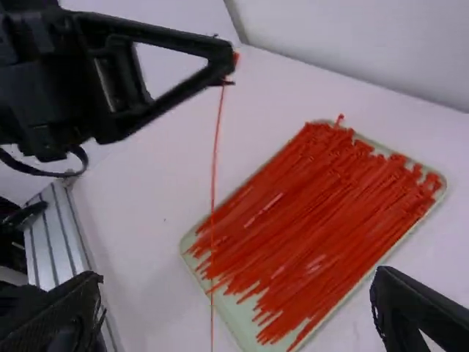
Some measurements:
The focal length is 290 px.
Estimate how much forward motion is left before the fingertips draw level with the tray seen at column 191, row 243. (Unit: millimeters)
346mm.

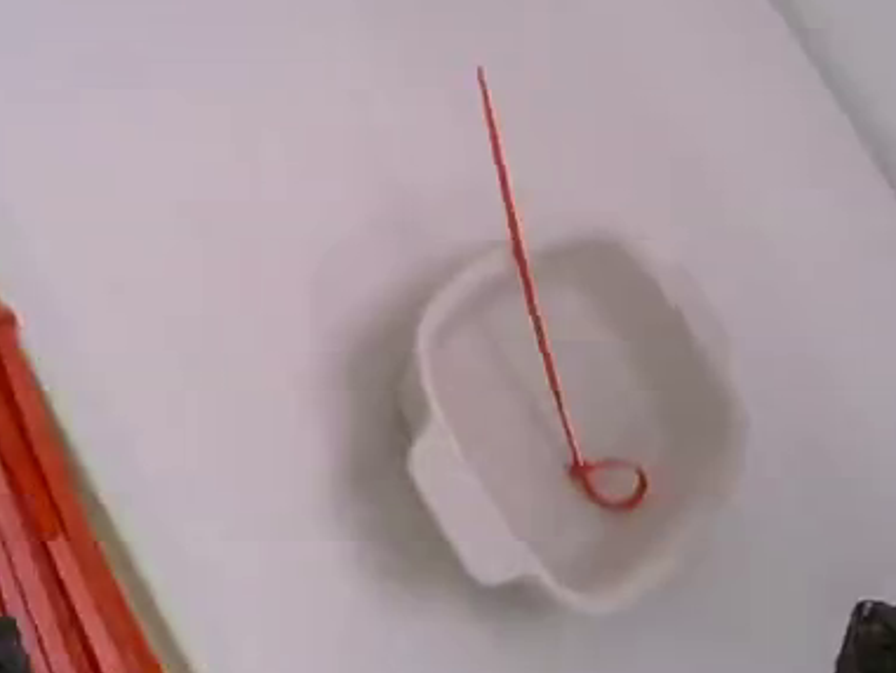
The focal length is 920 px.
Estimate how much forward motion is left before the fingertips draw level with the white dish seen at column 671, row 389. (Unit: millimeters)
335mm.

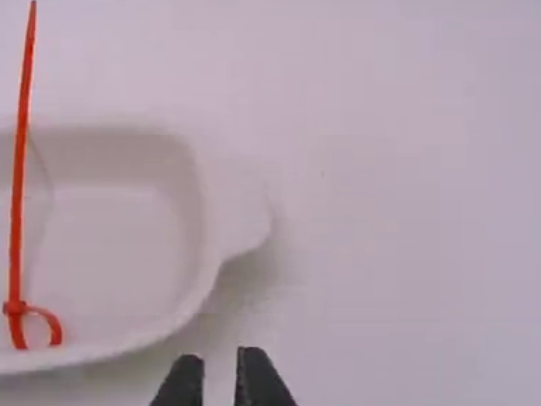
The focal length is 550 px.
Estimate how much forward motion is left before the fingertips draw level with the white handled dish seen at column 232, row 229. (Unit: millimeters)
146mm.

